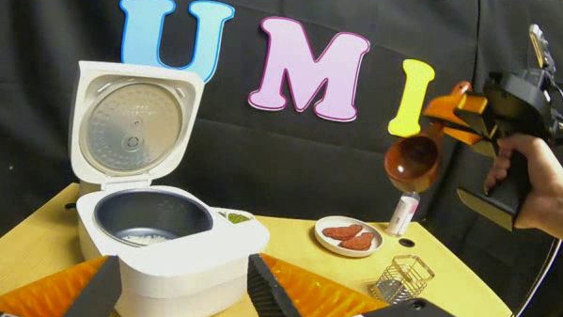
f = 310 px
- Does the small bottle at pixel [404, 213] appear closer to the camera than the spot at [165, 276] in this picture?
- Nope
- Determine whether the dark pot at pixel [151, 215] is positioned farther from the camera than the white rice cooker at pixel [165, 266].
- Yep
- Is the spot at [18, 83] farther from the camera than the spot at [382, 197], or is it the other way around?
- The spot at [382, 197] is more distant.
- Depth estimate for the spot at [250, 23], please. No need to be exact.
- I'd estimate 31 inches.
- depth from camera for the spot at [329, 40]
No need to be exact.
- It's 33 inches away.
- Hey, which is nearer the camera, the spot at [260, 202] or the spot at [166, 262]?
- Pretty sure it's the spot at [166, 262].
